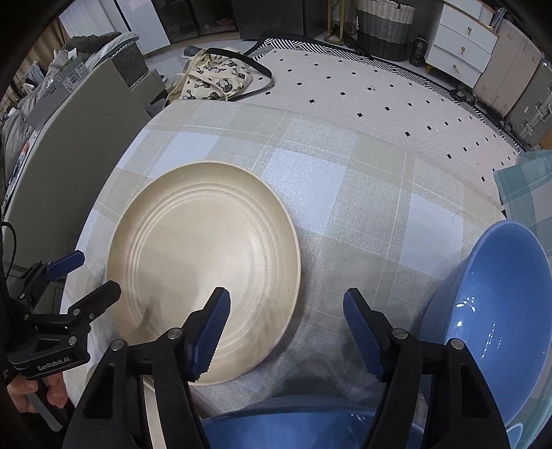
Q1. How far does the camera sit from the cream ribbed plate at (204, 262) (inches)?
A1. I'd say 7.1 inches.

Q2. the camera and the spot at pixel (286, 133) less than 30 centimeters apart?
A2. yes

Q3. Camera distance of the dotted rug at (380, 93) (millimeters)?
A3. Roughly 698 millimeters.

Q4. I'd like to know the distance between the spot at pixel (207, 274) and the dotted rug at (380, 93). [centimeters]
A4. Approximately 97.5 centimeters.

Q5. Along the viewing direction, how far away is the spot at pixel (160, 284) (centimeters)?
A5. Somewhere near 17.8 centimeters.

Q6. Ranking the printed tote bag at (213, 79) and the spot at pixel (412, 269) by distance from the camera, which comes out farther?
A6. The printed tote bag at (213, 79) is further away.

